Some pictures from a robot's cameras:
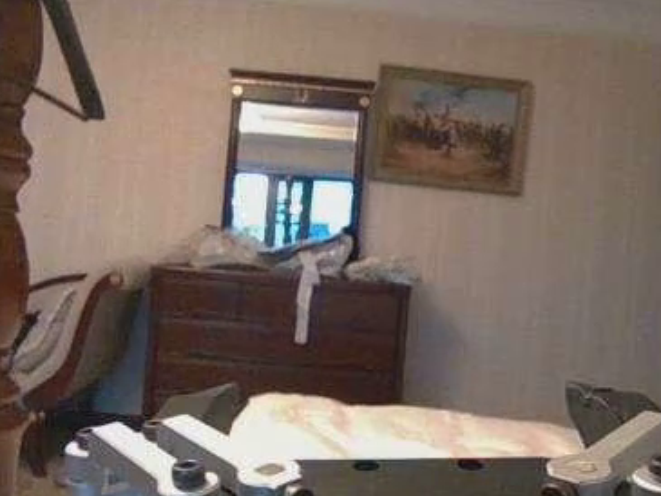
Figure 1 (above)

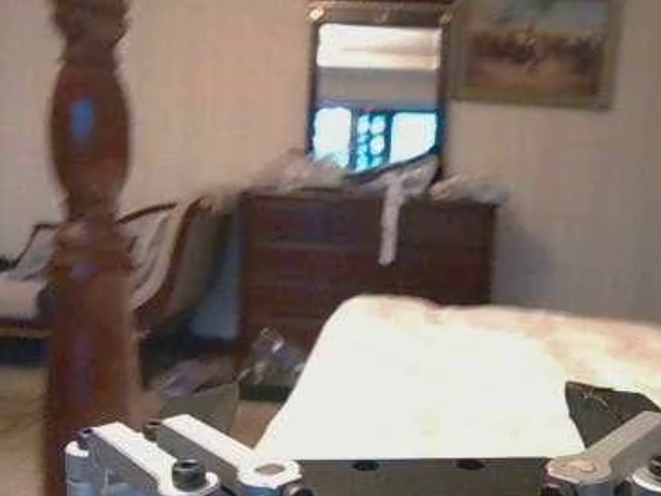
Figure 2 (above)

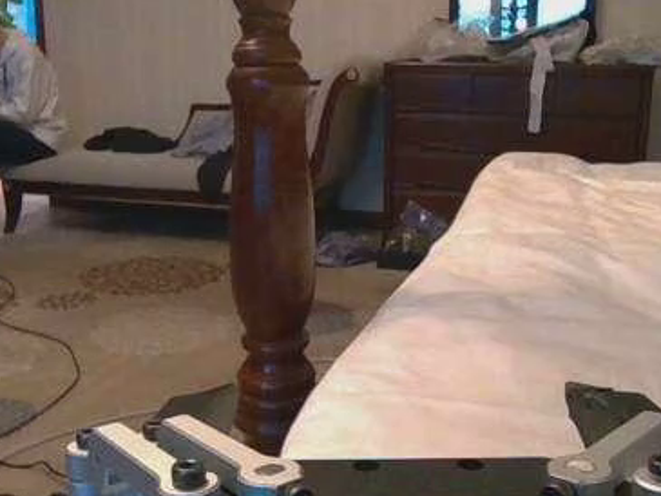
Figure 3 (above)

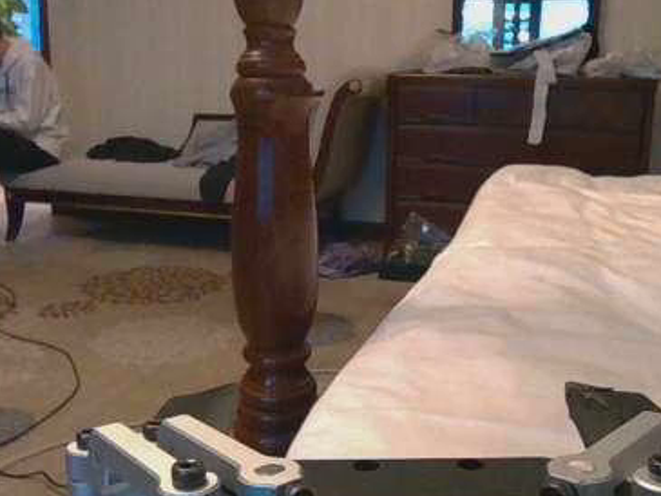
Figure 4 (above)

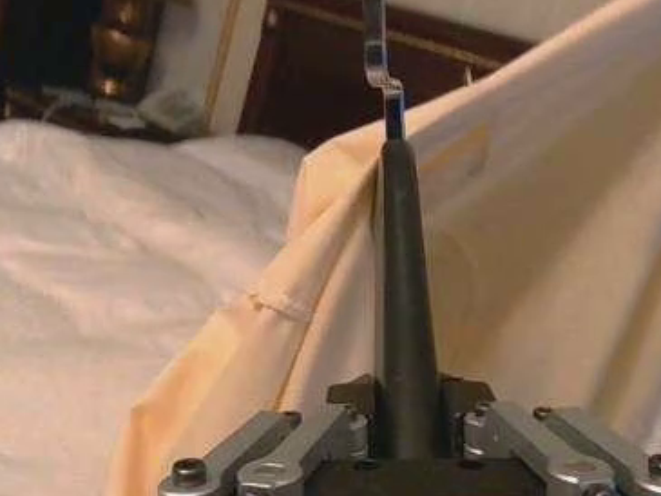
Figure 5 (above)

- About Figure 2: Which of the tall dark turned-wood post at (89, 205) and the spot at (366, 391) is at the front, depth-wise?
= tall dark turned-wood post at (89, 205)
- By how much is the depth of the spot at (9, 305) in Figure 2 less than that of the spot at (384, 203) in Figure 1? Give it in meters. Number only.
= 0.57
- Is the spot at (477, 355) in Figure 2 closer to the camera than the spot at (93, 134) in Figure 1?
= Yes
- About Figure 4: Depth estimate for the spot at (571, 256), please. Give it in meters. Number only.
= 0.84
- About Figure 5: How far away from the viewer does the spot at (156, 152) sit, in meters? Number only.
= 1.83
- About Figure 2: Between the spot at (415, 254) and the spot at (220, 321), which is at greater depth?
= spot at (220, 321)
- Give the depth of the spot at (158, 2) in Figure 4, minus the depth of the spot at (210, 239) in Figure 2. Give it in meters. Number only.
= 0.60
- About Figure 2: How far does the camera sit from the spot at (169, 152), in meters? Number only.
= 3.79
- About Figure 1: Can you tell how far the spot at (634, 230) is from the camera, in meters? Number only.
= 3.75
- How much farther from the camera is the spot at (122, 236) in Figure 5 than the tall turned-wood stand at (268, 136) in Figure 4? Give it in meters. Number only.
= 0.57
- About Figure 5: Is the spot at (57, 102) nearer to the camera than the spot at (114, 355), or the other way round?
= spot at (114, 355)
